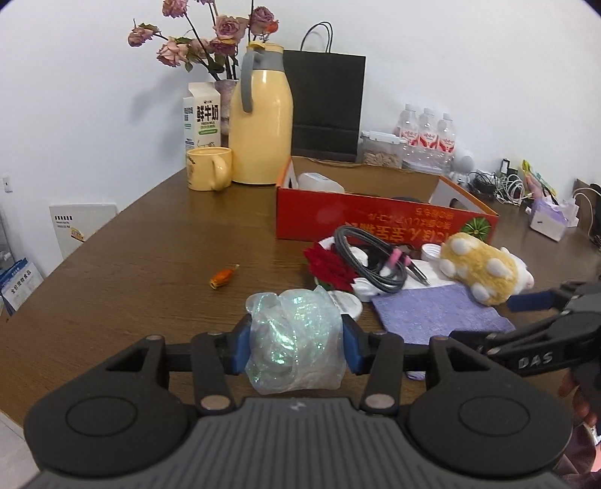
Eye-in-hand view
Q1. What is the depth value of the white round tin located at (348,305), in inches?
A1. 9.7 in.

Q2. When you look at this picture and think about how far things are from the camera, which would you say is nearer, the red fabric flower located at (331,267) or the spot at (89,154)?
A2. The red fabric flower located at (331,267).

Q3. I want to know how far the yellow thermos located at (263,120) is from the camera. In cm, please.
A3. 51.2 cm.

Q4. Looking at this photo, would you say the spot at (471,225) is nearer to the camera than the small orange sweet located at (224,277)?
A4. No.

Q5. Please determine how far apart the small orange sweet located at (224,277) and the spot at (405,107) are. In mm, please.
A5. 720 mm.

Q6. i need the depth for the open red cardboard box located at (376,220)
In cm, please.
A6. 34.4 cm.

